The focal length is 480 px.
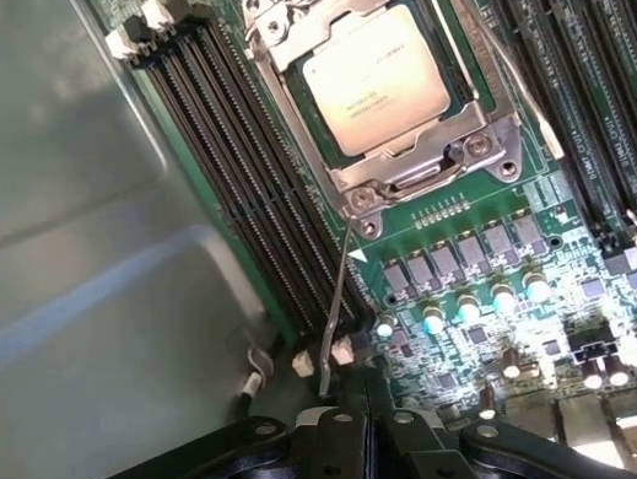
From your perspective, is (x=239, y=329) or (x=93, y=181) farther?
(x=239, y=329)

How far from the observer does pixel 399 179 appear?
0.176 metres

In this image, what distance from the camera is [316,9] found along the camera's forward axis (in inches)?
6.50

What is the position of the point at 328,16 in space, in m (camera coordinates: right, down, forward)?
(0.003, -0.076, 0.164)

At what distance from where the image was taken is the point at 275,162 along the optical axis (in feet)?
0.627

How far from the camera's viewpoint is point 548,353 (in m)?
0.188

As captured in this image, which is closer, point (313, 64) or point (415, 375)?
point (313, 64)

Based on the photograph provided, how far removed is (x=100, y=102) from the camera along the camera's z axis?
7.31 inches

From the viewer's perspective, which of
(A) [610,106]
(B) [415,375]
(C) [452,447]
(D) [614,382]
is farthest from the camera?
(B) [415,375]

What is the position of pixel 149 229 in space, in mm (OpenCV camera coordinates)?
(-64, -4, 183)

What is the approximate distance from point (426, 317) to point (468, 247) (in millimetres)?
34

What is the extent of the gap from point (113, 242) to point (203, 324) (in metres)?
0.049

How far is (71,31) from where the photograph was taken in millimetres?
187

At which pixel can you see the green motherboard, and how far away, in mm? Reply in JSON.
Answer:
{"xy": [506, 259], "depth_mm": 180}

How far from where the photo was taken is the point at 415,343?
206 mm

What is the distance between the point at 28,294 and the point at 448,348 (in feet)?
0.505

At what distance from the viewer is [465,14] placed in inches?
6.10

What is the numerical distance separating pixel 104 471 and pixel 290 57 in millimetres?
145
